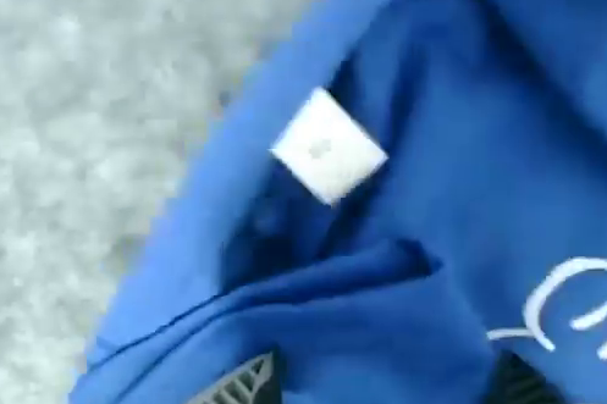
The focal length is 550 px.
1. Teleop here, how wide is the small white tag at (326, 150) so I can set the jaws?
I'd say 2.0 cm.
2. I want to know how far the small white tag at (326, 150) is from the camera.
That's 11.7 cm.
3. I'd like the distance from the camera to the blue shirt at (539, 217).
I'd estimate 12.0 cm.
